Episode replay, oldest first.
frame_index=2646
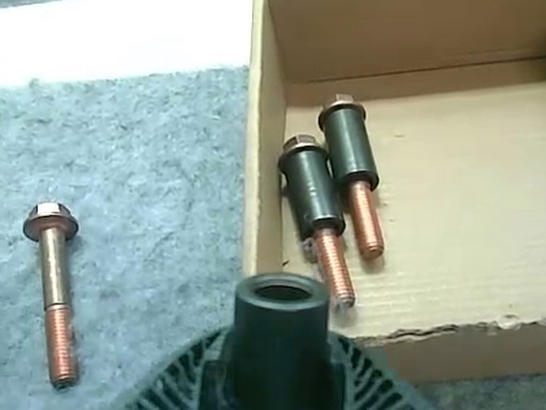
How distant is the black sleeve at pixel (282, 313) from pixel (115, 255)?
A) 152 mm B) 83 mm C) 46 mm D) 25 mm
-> A) 152 mm
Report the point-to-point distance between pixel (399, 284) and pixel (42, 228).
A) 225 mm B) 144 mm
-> B) 144 mm
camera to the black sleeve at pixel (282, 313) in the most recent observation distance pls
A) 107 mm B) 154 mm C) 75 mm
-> A) 107 mm
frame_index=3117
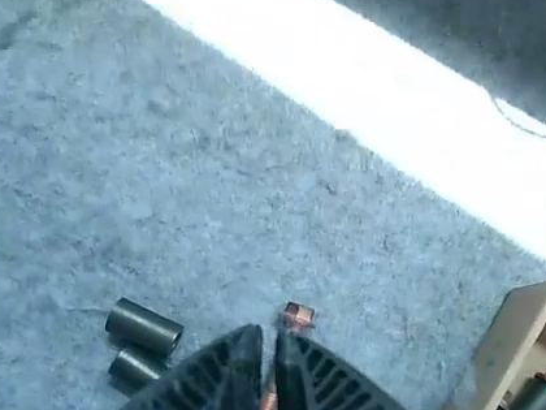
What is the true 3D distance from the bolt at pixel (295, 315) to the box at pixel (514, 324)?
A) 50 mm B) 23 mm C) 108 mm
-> C) 108 mm
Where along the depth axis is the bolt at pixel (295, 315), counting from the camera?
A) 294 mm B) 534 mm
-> A) 294 mm
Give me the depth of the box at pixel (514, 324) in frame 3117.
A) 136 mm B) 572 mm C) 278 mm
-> C) 278 mm
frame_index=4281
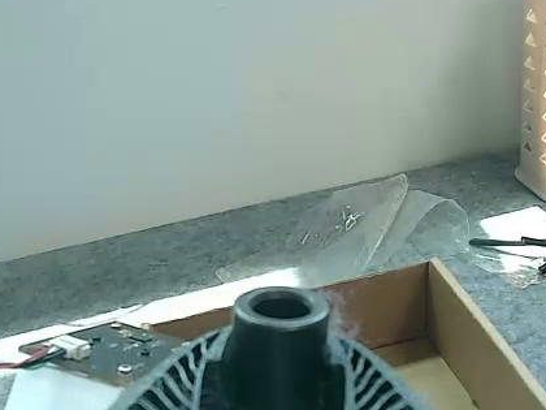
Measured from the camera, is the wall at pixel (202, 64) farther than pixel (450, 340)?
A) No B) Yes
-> B) Yes
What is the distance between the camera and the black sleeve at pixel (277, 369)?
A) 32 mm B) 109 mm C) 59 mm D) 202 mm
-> B) 109 mm
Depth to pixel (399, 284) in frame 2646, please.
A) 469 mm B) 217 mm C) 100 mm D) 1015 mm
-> B) 217 mm
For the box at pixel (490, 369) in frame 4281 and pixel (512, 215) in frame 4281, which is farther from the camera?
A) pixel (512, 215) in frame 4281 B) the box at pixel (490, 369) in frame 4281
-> A) pixel (512, 215) in frame 4281
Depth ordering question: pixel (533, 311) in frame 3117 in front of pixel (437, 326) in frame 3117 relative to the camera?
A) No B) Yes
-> B) Yes
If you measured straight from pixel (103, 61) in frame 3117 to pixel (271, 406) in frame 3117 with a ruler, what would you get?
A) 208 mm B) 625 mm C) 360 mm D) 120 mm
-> A) 208 mm
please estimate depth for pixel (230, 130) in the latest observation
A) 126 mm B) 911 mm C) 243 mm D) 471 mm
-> D) 471 mm
